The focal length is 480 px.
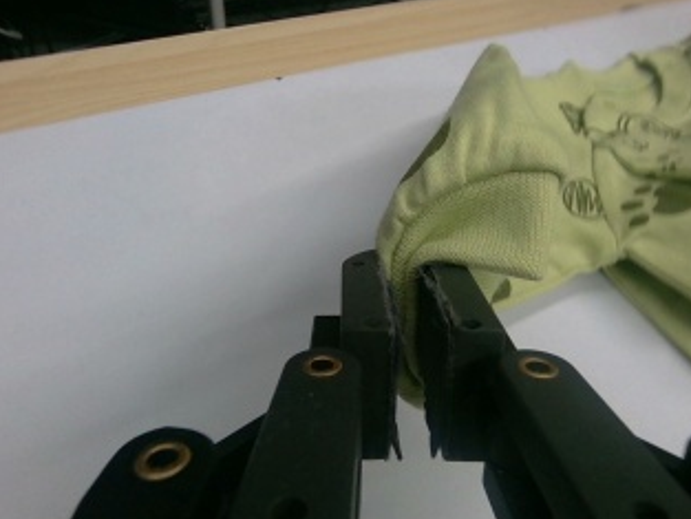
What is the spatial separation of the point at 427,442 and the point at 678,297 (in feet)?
0.387

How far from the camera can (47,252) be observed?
0.577 feet

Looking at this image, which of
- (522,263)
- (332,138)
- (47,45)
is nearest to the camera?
(522,263)

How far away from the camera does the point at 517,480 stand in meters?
0.064

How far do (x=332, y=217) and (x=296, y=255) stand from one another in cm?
2.4

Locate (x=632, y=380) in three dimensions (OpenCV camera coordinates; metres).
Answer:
(0.102, 0.043, 0.167)

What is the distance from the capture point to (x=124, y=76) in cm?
28.1

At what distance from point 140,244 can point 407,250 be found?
4.71 inches

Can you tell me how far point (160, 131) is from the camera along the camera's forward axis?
0.223 meters

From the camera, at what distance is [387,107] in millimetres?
252

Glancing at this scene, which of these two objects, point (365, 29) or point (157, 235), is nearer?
point (157, 235)

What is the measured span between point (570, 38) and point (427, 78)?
0.127 meters

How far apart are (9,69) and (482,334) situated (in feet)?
1.032

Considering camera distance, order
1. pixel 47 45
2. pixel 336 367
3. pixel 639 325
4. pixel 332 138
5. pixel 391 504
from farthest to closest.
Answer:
1. pixel 47 45
2. pixel 332 138
3. pixel 639 325
4. pixel 391 504
5. pixel 336 367

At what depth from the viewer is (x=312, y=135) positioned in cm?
23.2

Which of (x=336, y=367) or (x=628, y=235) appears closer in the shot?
(x=336, y=367)

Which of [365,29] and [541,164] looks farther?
[365,29]

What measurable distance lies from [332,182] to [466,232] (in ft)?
0.382

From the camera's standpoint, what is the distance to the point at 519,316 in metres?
0.179

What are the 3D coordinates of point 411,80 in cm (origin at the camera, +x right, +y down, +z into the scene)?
(3.8, -10.2, 27.0)

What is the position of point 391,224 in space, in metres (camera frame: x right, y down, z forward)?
(0.011, -0.008, 0.109)

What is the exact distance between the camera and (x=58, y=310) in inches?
6.38

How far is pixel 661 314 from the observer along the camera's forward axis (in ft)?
0.598
